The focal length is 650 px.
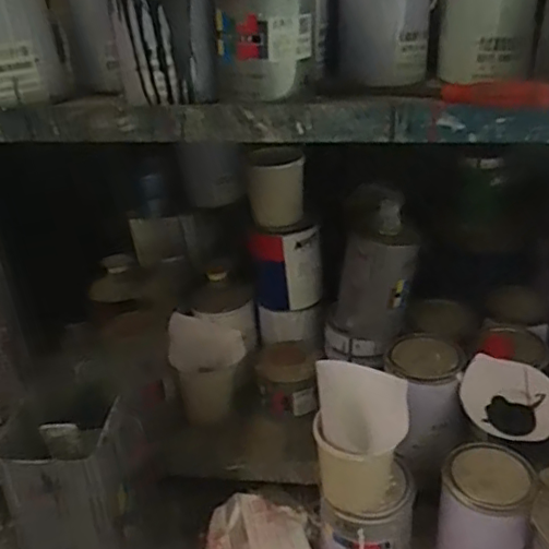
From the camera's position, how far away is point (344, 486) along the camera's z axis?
700mm

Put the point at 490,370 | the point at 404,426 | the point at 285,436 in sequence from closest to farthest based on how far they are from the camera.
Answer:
1. the point at 404,426
2. the point at 490,370
3. the point at 285,436

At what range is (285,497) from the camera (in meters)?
0.887

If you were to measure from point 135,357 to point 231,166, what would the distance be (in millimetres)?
306

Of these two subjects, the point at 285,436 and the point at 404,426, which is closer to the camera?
the point at 404,426

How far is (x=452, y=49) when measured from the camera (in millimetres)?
751

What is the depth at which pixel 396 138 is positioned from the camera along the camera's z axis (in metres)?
0.630

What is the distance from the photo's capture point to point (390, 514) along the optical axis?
714 mm

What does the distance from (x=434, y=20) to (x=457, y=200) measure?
0.348m

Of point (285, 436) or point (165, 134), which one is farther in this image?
point (285, 436)

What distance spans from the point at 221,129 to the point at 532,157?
567mm

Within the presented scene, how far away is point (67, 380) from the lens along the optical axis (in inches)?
32.49

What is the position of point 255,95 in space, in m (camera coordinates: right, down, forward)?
(-0.018, -0.175, 0.633)

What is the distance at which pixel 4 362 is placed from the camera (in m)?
0.811

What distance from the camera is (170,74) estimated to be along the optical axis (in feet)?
2.122

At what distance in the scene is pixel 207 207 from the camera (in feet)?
3.382

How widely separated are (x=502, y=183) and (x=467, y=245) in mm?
144

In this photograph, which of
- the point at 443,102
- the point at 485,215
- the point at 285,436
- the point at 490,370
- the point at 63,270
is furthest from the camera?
the point at 63,270

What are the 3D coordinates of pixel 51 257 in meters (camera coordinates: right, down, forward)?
(-0.400, -0.032, 1.204)

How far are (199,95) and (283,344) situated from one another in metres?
0.449

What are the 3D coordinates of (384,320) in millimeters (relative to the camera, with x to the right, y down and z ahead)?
(150, 62, 883)

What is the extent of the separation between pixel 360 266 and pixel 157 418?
1.155ft

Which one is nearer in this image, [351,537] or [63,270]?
[351,537]
